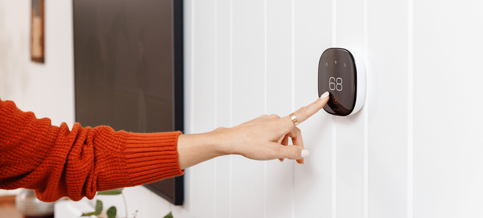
Estimate the distance between the camera and the smart thermostat. In cm, please.
=> 62.6
